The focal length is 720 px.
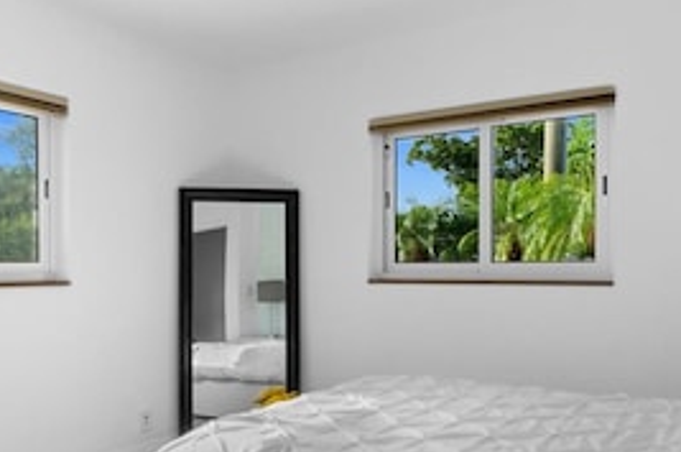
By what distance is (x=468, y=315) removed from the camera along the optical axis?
3687 mm

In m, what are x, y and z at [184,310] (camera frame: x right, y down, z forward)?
(-0.91, 0.50, 4.10)

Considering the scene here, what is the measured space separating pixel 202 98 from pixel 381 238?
1.40 m

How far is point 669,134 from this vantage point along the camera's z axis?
323cm

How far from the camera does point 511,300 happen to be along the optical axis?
3.57 meters

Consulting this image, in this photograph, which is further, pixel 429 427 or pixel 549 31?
pixel 549 31

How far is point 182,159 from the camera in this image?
422 centimetres

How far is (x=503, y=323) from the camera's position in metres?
3.59

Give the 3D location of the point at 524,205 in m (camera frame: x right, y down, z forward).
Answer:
(0.92, -0.09, 3.71)

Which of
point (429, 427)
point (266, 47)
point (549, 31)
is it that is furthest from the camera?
point (266, 47)

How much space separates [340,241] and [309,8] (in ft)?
4.17

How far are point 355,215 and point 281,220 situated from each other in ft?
1.52

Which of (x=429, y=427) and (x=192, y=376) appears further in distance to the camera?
(x=192, y=376)

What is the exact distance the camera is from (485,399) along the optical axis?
8.82ft

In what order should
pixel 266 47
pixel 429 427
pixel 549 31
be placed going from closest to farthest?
pixel 429 427 → pixel 549 31 → pixel 266 47

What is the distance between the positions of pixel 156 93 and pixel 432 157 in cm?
159

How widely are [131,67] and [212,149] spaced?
0.74 m

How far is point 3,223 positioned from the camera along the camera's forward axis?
3.36m

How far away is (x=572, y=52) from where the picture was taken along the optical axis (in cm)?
347

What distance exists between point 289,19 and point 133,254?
1494 millimetres

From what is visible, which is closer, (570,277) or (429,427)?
(429,427)

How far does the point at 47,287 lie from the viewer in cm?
339

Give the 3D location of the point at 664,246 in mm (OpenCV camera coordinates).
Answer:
(1405, 99, 3219)
